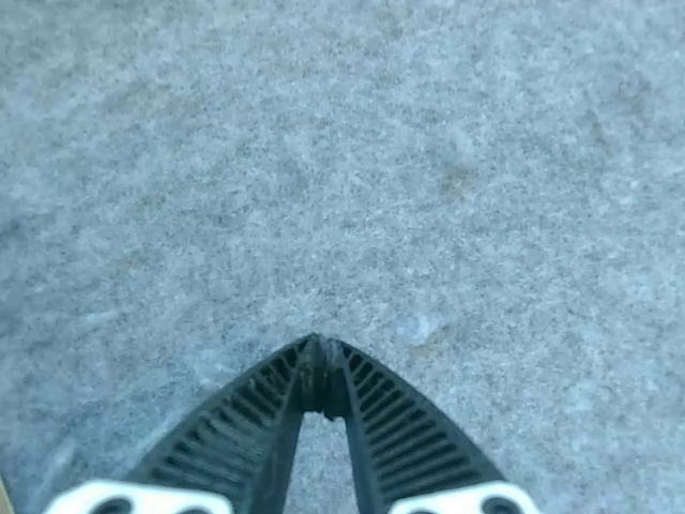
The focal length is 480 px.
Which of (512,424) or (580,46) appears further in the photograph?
(580,46)

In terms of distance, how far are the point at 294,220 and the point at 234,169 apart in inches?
1.11

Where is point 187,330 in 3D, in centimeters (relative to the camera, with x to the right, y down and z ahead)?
(-4.7, 2.5, 15.4)

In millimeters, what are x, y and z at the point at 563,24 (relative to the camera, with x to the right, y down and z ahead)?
(87, -88, 188)

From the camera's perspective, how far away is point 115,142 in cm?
17.2

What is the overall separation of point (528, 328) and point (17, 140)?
0.185m

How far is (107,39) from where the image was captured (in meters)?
0.184

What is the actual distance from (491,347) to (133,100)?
0.151m

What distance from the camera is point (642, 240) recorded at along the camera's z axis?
0.537 feet

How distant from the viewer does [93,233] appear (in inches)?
6.40

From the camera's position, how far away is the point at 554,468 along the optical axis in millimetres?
144

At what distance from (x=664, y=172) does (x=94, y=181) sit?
19.8 cm

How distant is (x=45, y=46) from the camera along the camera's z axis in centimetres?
18.3

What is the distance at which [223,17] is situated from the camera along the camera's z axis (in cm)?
18.7

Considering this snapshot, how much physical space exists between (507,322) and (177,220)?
0.372 ft

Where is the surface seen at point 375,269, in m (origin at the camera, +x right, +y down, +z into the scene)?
(0.012, 0.006, 0.160)

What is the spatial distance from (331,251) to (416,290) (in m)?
0.031

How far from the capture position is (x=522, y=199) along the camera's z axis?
0.167 metres

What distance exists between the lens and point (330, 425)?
0.476 feet
